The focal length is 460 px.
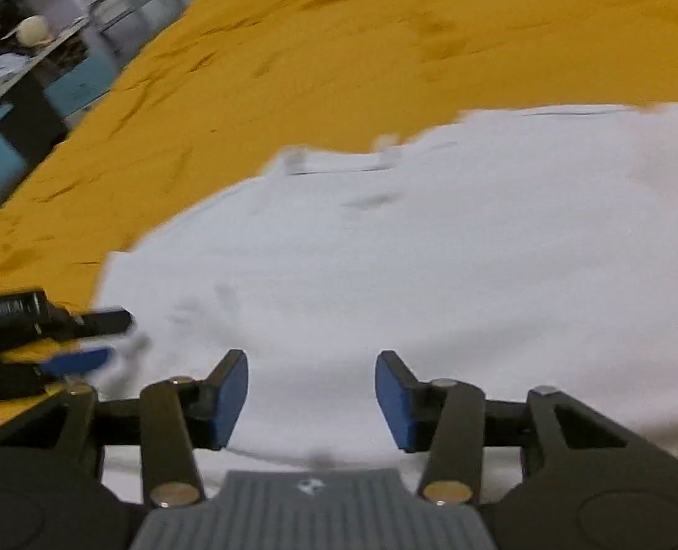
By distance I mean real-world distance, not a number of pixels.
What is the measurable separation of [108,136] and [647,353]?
82.6 centimetres

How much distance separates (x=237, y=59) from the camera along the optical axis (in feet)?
2.389

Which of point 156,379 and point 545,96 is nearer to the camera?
point 156,379

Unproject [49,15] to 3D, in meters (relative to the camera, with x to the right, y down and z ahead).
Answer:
(-1.391, -1.257, 1.661)

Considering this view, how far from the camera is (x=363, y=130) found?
1.282ft

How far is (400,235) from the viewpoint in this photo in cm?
27.8

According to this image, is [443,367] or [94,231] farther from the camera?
[94,231]

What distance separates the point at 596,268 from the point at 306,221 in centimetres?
19.4

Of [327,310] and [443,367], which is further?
[327,310]

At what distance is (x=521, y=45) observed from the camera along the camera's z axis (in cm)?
37.7

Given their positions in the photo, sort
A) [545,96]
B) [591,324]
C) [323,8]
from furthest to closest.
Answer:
[323,8] → [545,96] → [591,324]

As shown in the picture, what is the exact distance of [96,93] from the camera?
5.542 feet

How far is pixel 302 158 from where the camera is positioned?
0.381m

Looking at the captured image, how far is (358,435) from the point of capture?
19.7 centimetres

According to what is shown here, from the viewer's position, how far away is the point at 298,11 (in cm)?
82.3

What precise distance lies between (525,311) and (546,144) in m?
0.131

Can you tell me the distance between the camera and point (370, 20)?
2.003 feet

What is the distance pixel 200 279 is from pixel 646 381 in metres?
0.285

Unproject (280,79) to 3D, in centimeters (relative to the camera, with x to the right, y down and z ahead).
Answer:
(-7.6, -25.7, 56.9)

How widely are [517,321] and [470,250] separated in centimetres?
5.5

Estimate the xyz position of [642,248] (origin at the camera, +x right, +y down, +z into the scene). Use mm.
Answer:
(153, -11, 196)

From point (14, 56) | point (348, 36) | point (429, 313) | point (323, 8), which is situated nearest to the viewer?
point (429, 313)

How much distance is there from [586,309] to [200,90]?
2.202 feet
